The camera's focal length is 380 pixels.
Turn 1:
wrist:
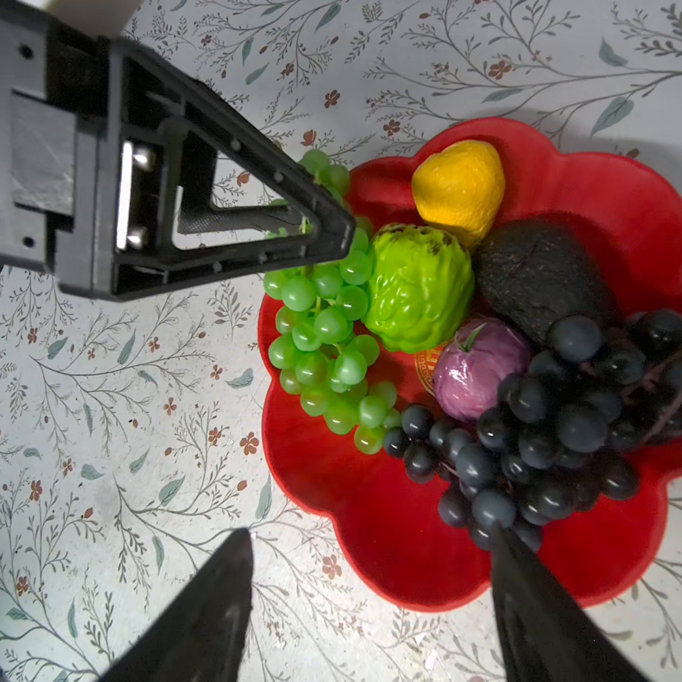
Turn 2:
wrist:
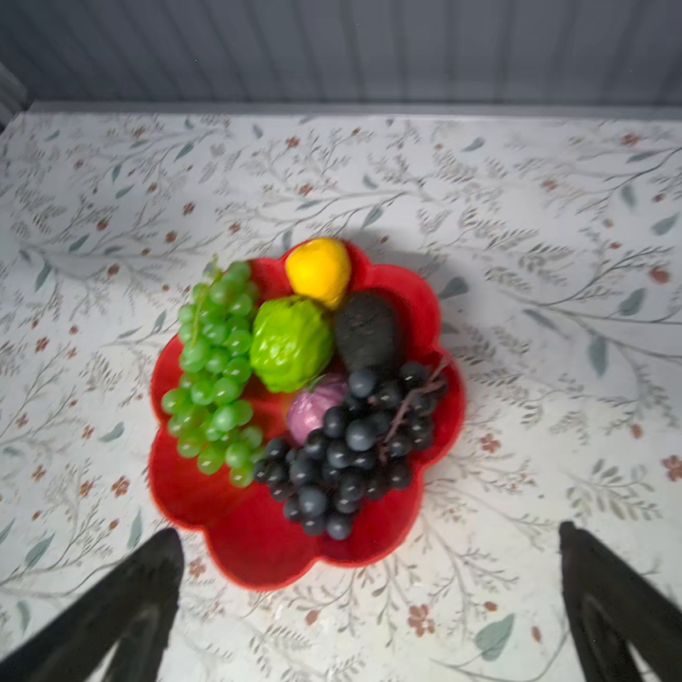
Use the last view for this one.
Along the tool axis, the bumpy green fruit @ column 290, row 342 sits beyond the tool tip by 197 mm.
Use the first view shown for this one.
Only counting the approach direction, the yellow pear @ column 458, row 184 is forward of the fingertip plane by 160 mm.
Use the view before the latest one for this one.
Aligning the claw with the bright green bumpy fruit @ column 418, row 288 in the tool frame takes 25 mm to the right and 15 mm up.
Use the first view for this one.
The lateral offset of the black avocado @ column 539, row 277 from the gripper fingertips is 87 mm to the right.
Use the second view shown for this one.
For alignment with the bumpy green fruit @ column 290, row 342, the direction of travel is left.
